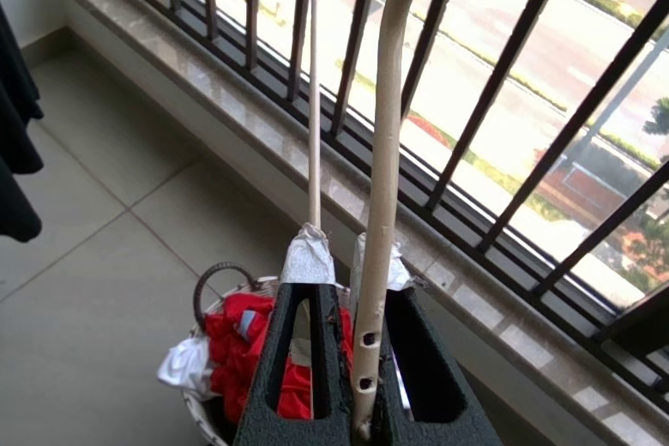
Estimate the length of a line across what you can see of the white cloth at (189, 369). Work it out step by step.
Actual size ≈ 8.2 cm
Endpoints: (157, 374), (209, 367)
Apparent size = sqrt((209 - 157)^2 + (374 - 367)^2) = 52 px
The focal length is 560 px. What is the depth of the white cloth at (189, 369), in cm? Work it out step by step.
Depth = focal length * actual size / apparent size = 560 * 8.2 / 52 = 88.3 cm
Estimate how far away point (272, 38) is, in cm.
118.1
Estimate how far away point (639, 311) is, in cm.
88.1
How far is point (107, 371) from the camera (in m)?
1.221
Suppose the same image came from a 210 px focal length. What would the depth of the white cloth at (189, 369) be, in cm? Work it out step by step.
Depth = focal length * actual size / apparent size = 210 * 8.2 / 52 = 33.1 cm
